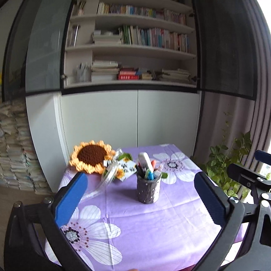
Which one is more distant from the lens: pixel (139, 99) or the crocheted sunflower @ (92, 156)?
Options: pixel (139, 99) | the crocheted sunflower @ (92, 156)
pixel (139, 99)
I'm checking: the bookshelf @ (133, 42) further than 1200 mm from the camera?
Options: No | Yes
No
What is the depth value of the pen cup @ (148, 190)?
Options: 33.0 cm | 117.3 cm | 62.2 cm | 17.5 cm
33.0 cm
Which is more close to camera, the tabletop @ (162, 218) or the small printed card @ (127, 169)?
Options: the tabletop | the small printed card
the tabletop
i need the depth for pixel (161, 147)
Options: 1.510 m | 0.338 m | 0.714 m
0.714 m
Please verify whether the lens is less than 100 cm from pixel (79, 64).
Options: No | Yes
Yes
